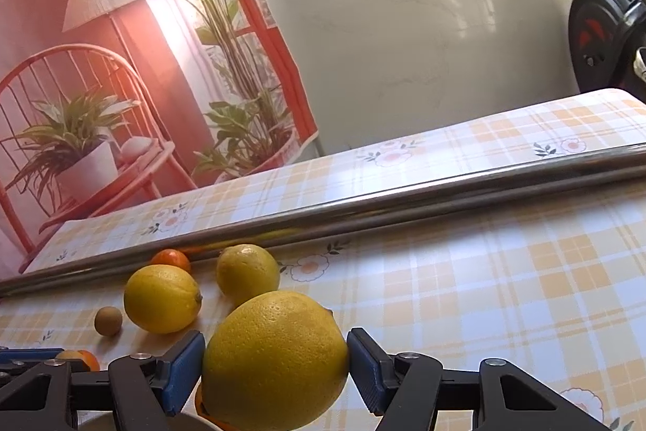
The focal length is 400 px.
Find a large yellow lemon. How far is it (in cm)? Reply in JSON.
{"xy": [274, 361], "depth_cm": 11.3}
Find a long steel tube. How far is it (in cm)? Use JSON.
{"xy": [514, 182], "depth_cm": 25.0}
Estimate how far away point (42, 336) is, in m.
0.384
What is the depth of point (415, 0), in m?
1.033
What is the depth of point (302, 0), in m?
1.096
